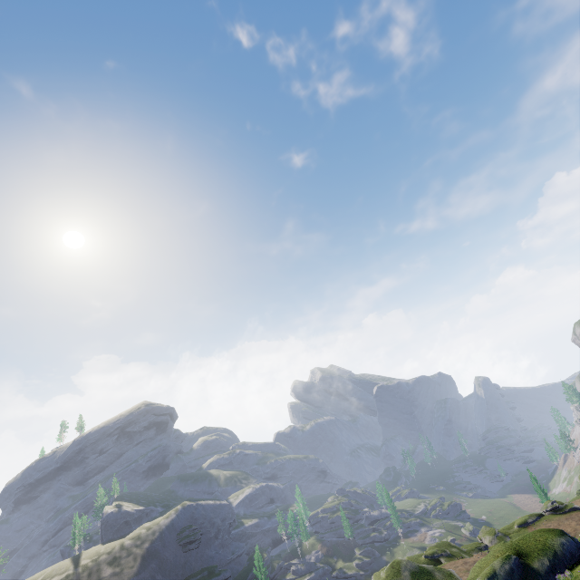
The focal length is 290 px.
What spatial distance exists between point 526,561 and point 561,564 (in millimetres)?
2481

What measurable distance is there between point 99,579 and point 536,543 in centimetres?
9503

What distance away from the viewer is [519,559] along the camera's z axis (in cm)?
2625

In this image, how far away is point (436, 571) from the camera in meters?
30.7

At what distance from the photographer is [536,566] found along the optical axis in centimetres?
2542

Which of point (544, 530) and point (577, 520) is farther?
point (577, 520)

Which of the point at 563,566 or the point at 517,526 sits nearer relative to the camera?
the point at 563,566

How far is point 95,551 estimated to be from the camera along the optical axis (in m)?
78.8

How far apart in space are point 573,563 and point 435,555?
94.6 ft

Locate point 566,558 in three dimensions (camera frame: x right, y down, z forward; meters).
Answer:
(24.02, 23.31, 25.16)

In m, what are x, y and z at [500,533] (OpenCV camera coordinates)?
(37.37, 43.16, 51.44)

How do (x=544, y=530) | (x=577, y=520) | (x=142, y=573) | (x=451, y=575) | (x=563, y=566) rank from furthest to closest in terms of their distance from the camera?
(x=142, y=573)
(x=577, y=520)
(x=451, y=575)
(x=544, y=530)
(x=563, y=566)

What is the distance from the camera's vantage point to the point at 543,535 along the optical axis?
2703 centimetres

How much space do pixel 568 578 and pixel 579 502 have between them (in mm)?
56230

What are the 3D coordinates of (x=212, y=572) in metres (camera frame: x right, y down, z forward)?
(-20.76, 75.62, 77.69)

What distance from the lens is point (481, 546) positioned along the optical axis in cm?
4966

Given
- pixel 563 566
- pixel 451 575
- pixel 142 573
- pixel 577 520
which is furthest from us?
pixel 142 573

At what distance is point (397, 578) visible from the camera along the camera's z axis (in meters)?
30.4

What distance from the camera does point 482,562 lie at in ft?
91.6

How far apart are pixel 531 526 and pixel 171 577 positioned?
8540 cm

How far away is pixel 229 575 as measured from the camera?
78125mm

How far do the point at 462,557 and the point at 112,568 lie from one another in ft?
270

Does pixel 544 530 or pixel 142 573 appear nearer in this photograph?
pixel 544 530
